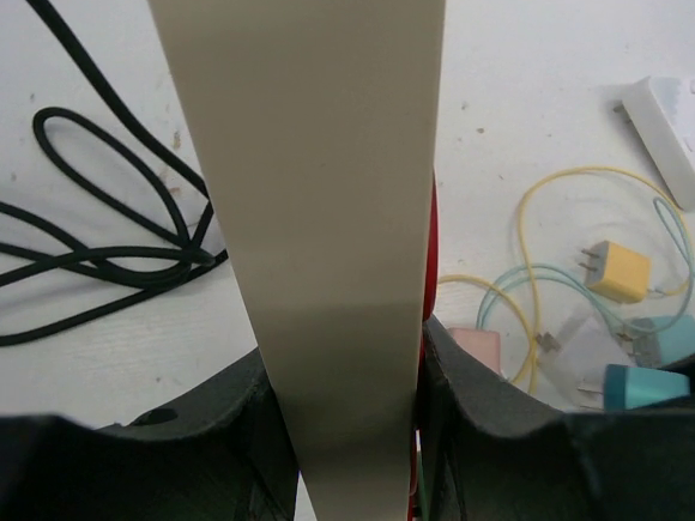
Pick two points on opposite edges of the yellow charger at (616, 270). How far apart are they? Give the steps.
Physical size ≈ 4.5 cm
Opposite edges: (605, 296), (626, 248)
Size in pixels = √((626 − 605)² + (296 − 248)²) = 52 px
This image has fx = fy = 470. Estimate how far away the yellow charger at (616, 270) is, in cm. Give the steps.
Depth = focal length × physical size / size in pixels = 470 × 4.5 / 52 = 40.7 cm
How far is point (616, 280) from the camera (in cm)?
38.4
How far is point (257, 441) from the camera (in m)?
0.078
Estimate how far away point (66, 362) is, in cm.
29.3
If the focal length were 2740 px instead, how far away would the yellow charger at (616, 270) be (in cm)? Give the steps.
Depth = focal length × physical size / size in pixels = 2740 × 4.5 / 52 = 237.1 cm
